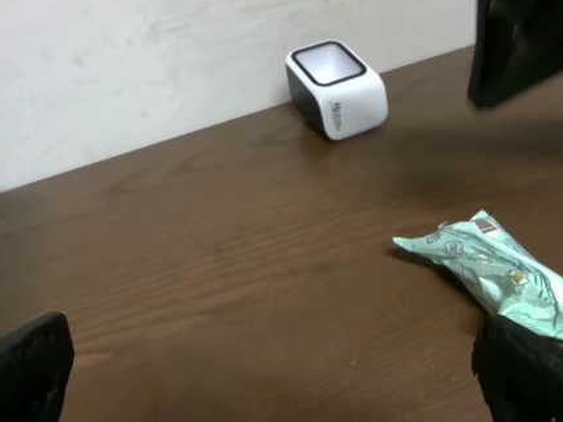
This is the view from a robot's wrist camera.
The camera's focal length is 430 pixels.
distance left right from fingers to the white scanner box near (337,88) (cm)?
right 7.7
The gripper tips — how far from the teal plastic packet (cm)? Leave out the unit.
23.9
What's the approach-axis offset to the white scanner box from the fingertips (cm)? Leave out the unit.
40.9
